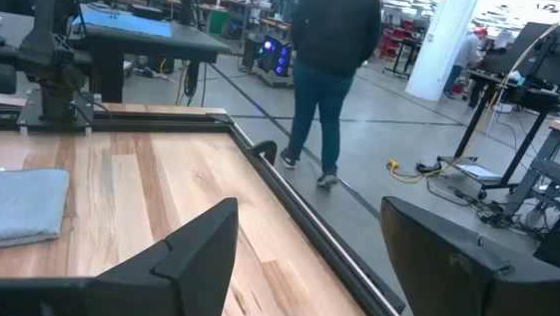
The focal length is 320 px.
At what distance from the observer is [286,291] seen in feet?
1.364

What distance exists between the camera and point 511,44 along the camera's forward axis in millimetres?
2824

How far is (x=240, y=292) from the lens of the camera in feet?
1.307

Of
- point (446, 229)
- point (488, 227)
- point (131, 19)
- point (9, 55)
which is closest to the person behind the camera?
point (446, 229)

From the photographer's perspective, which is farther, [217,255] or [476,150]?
[476,150]

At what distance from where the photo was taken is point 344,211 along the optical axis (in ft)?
7.538

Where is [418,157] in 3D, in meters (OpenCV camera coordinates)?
(1.505, -0.005, 3.521)

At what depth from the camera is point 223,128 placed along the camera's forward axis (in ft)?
2.701

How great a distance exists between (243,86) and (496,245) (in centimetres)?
460.1

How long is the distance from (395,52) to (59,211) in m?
6.499

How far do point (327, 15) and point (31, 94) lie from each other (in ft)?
5.256

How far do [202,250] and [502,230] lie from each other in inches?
119.78

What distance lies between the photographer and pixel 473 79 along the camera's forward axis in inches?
116.13

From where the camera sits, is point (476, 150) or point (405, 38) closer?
point (476, 150)

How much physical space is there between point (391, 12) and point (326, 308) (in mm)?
6335

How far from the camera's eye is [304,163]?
2.847 m

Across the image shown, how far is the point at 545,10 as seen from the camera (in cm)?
415.7

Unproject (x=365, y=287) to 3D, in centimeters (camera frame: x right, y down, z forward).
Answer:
(11.3, 17.1, 43.0)

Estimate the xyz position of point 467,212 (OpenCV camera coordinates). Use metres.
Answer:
(1.535, 0.445, 2.654)

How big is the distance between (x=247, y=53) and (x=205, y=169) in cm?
480.7

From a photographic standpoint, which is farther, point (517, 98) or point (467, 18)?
point (467, 18)

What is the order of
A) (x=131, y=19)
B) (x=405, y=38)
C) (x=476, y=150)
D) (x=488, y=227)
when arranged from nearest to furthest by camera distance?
(x=131, y=19) < (x=488, y=227) < (x=476, y=150) < (x=405, y=38)

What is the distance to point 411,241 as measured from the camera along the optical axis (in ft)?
0.279
